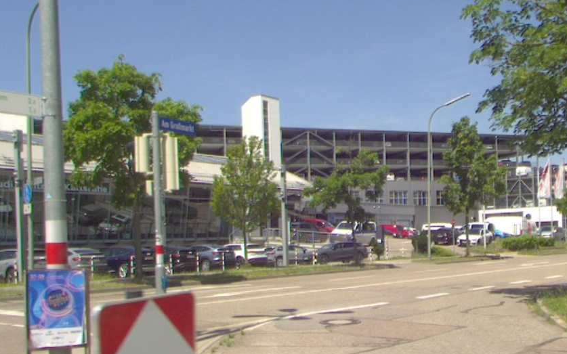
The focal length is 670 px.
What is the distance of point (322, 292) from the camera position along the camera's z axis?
20349mm

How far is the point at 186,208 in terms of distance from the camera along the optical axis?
77.9 metres

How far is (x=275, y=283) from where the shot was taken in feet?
82.1

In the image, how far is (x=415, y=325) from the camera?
11843 mm

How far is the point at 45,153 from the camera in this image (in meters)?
50.4

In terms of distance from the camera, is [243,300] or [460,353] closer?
[460,353]

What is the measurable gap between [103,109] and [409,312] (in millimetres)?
13568

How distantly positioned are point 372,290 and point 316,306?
5134 millimetres

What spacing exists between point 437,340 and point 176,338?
4.22 metres

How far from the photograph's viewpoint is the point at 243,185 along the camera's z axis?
119 feet

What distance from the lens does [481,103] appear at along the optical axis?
16391 mm

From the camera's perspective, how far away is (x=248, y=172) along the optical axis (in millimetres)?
36678

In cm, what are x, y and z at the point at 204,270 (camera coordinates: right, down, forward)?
(-371, 436, 3249)

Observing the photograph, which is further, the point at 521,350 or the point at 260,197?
the point at 260,197

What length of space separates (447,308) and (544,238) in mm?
49782

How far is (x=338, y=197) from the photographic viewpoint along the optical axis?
108 feet

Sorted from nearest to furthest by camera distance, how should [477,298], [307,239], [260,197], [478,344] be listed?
[478,344] < [477,298] < [260,197] < [307,239]

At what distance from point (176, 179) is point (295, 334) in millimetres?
3118

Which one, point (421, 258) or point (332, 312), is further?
point (421, 258)

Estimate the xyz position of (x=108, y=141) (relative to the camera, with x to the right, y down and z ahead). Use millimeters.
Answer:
(-5674, -1089, 23127)

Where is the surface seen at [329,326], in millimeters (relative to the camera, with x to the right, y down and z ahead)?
(848, 2613, 11884)

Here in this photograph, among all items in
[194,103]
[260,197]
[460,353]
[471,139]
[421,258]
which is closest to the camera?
[460,353]

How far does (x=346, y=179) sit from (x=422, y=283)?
31.3 feet
